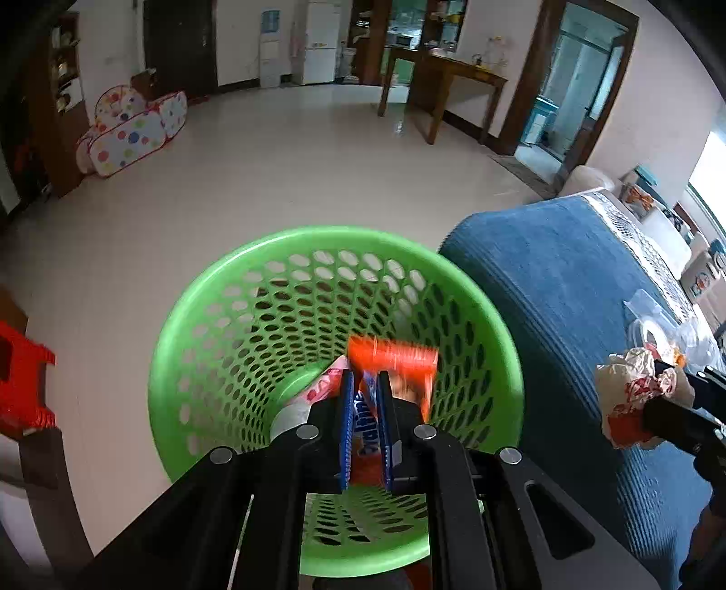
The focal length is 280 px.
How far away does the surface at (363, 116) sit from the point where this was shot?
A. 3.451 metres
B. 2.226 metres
B. 2.226 metres

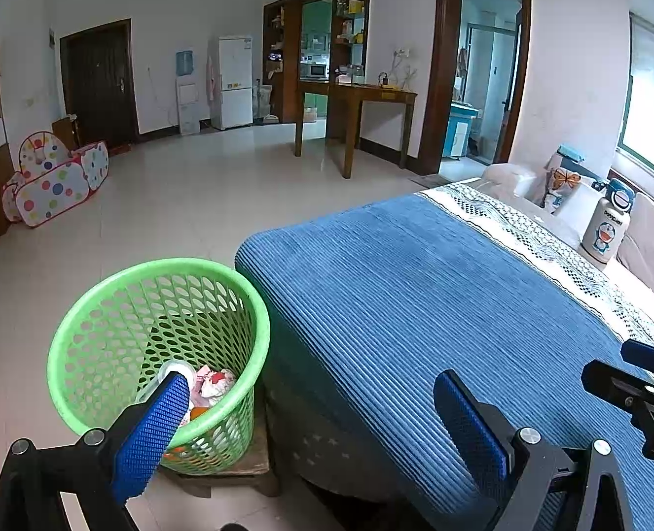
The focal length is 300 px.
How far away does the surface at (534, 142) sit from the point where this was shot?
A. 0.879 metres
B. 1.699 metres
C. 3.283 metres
B. 1.699 metres

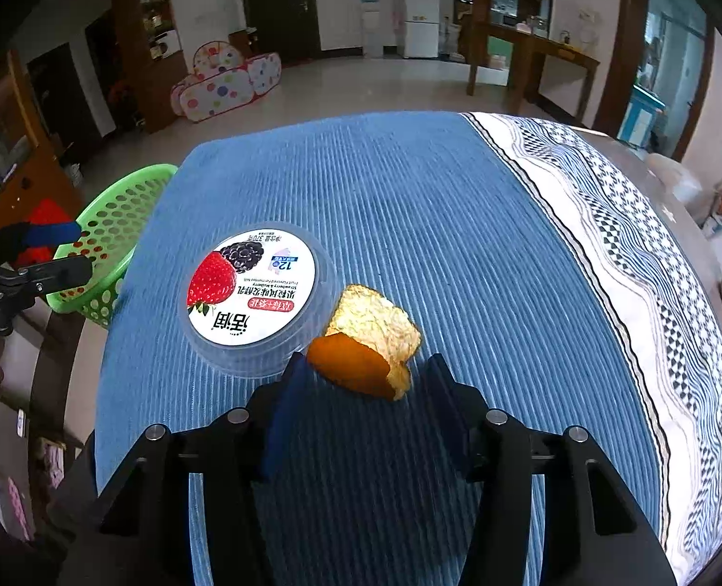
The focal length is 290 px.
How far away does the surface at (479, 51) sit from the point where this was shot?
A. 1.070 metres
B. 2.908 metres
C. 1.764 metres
C. 1.764 metres

